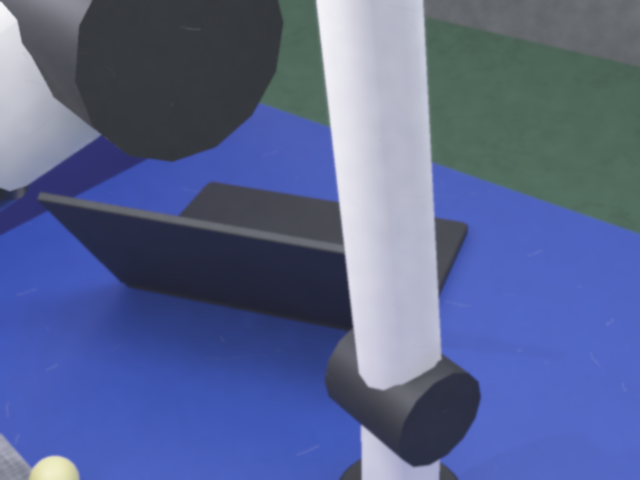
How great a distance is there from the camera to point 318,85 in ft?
11.431

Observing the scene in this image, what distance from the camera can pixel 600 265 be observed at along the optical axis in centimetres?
114.2

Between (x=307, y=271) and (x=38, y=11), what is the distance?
604 millimetres

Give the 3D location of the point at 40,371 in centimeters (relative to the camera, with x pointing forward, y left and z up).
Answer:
(101.6, 26.6, -12.5)

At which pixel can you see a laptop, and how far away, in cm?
[236, 252], 93.3 cm

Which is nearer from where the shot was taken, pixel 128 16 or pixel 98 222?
pixel 128 16

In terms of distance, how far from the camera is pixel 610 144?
3089 mm

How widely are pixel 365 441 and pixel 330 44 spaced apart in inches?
12.62

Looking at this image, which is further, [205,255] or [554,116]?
[554,116]

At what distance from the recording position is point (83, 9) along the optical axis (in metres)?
0.317

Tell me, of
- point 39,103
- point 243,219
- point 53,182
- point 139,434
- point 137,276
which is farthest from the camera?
point 53,182

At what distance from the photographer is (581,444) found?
0.915 m

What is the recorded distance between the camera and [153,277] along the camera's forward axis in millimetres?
1075

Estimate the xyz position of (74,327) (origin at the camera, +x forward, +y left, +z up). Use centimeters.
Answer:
(107.3, 24.7, -8.8)

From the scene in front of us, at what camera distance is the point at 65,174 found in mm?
1468

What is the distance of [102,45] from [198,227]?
58.1 centimetres

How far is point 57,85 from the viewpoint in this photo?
34.2cm

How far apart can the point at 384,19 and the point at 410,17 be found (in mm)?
17
